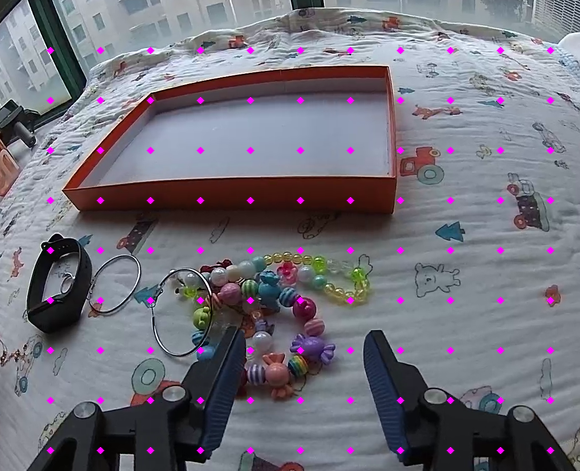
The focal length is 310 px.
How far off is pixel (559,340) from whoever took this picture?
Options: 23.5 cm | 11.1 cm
11.1 cm
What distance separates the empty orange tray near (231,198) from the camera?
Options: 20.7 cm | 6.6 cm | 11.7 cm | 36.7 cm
20.7 cm
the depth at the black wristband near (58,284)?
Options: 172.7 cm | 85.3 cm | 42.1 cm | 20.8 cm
20.8 cm
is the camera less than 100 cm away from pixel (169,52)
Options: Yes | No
Yes
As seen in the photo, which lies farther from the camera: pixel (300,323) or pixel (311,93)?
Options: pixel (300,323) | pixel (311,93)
pixel (311,93)
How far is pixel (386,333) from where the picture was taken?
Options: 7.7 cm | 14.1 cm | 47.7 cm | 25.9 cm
14.1 cm
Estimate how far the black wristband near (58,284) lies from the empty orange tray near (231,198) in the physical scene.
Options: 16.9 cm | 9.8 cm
16.9 cm
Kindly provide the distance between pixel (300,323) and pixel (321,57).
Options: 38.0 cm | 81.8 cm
38.0 cm
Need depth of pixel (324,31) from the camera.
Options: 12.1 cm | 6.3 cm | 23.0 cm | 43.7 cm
43.7 cm
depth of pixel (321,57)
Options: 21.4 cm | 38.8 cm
38.8 cm
